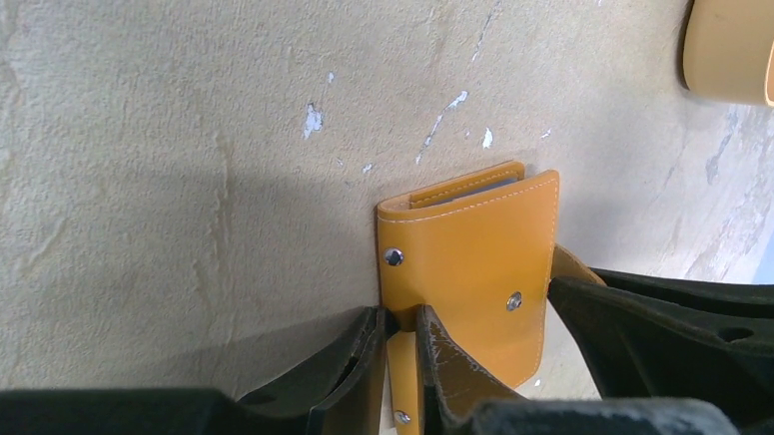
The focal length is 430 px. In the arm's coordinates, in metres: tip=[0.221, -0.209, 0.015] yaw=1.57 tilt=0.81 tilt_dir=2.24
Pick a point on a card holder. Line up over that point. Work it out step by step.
Card holder: at (466, 229)
Going straight down, the gripper lands at: (398, 315)
Offset right in the image ≈ 0.024 m
Offset up in the image ≈ 0.028 m
Image right, in the arm's axes = (cos(yaw), sin(yaw)) = (cos(1.57), sin(1.57)) = (0.001, 1.000)
Image up, in the arm's axes = (-sin(yaw), cos(yaw)) = (-1.000, 0.001)
Move = offset right × image right + offset up × image up = 0.024 × (0.001, 1.000) + 0.028 × (-1.000, 0.001) = (-0.028, 0.024) m
New position = tip + move = (0.221, -0.209) + (-0.028, 0.024) = (0.193, -0.185) m
Distance to move = √((-0.028)² + 0.024²) = 0.037 m
Already lined up (within 0.02 m)? 0.037 ≥ 0.02, so no
